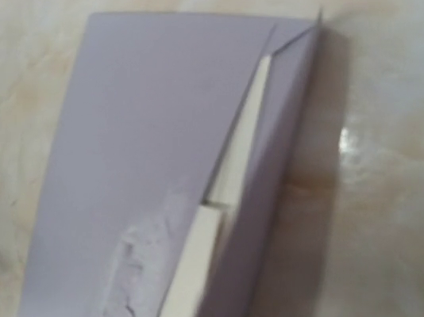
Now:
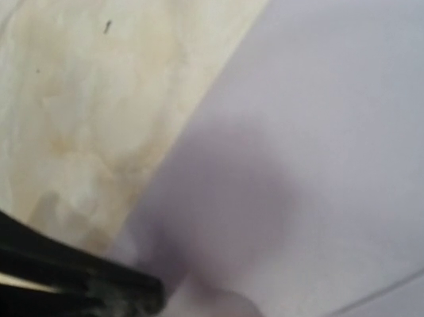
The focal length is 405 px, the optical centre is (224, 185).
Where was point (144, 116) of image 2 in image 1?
[10, 70]
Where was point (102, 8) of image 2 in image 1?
out of view
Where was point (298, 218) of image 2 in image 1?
[70, 81]
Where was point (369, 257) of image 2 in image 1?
[96, 82]
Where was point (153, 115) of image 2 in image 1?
[14, 67]
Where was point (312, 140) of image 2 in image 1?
[73, 45]
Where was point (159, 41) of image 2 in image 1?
[15, 31]
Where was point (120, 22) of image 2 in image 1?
out of view
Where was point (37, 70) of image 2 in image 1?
out of view
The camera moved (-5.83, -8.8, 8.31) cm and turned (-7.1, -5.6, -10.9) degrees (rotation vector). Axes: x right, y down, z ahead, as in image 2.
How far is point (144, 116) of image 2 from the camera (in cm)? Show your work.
Match in image 1: (10, 70)
Lens distortion: too large to triangulate
Depth ≈ 12.2 cm
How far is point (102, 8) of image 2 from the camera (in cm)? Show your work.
Match in image 1: out of view, so can't triangulate
Depth ≈ 13.9 cm
